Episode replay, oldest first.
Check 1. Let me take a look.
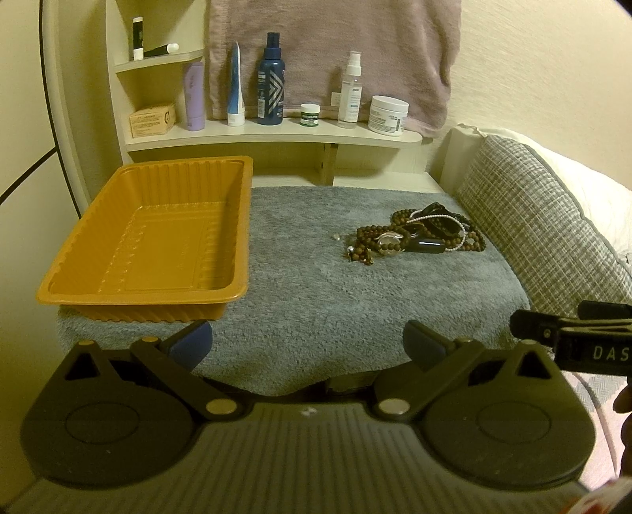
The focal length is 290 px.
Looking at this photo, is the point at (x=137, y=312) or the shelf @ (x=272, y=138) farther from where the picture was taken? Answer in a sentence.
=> Of the point at (x=137, y=312) and the shelf @ (x=272, y=138), the more distant from the viewpoint is the shelf @ (x=272, y=138).
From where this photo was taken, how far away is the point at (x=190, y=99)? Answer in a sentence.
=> Relative to the camera, the point at (x=190, y=99) sits at a depth of 36.8 cm.
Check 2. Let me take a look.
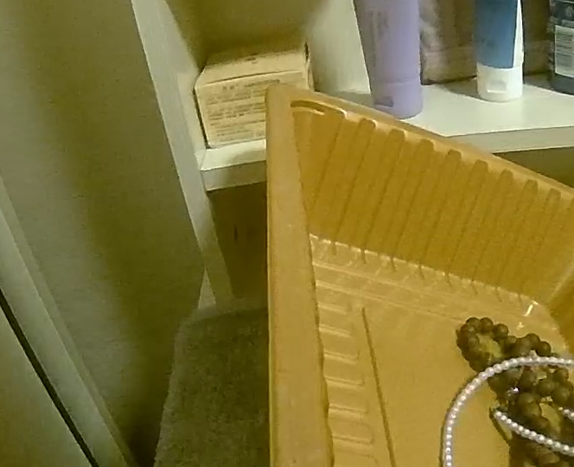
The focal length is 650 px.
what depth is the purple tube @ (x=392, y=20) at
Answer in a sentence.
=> In this image, the depth of the purple tube @ (x=392, y=20) is roughly 32.2 cm.
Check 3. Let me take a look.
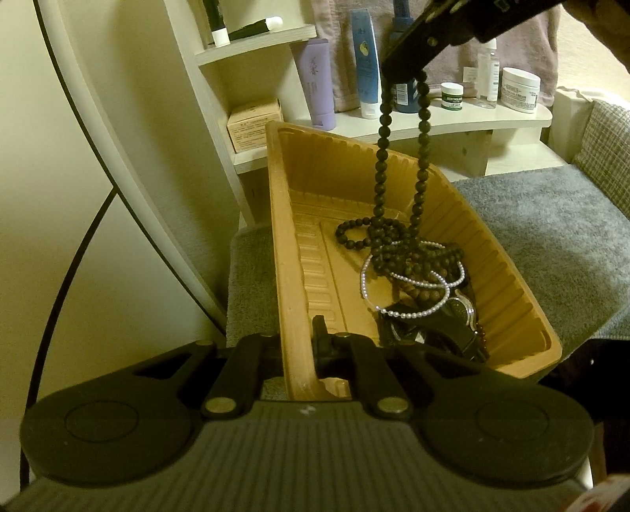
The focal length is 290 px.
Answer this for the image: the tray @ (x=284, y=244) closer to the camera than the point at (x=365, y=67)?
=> yes
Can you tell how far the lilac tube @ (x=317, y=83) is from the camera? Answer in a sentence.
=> From the lens, the lilac tube @ (x=317, y=83) is about 27.8 cm away.
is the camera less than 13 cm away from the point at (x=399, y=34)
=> no
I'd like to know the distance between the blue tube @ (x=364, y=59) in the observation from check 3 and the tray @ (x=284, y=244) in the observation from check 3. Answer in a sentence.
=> The estimated distance from the tray @ (x=284, y=244) in the observation from check 3 to the blue tube @ (x=364, y=59) in the observation from check 3 is 26.0 cm.
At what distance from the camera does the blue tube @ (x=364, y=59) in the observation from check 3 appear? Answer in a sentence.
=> The distance from the camera to the blue tube @ (x=364, y=59) in the observation from check 3 comes out to 27.6 cm.
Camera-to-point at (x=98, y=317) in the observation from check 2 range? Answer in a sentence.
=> Judging by eye, the point at (x=98, y=317) in the observation from check 2 is 49.3 cm from the camera.
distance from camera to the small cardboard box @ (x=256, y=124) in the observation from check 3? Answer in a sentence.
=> The estimated depth of the small cardboard box @ (x=256, y=124) in the observation from check 3 from the camera is 29.7 cm.
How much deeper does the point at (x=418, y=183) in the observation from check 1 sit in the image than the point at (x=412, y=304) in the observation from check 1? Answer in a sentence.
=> The point at (x=418, y=183) in the observation from check 1 is more remote from the camera than the point at (x=412, y=304) in the observation from check 1 by 23.0 cm.
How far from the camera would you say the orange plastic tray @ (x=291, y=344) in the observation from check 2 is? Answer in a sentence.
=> Looking through the camera, the orange plastic tray @ (x=291, y=344) in the observation from check 2 is about 14.1 cm away.
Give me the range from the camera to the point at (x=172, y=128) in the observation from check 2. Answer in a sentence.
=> The point at (x=172, y=128) in the observation from check 2 is at a depth of 32.2 cm.
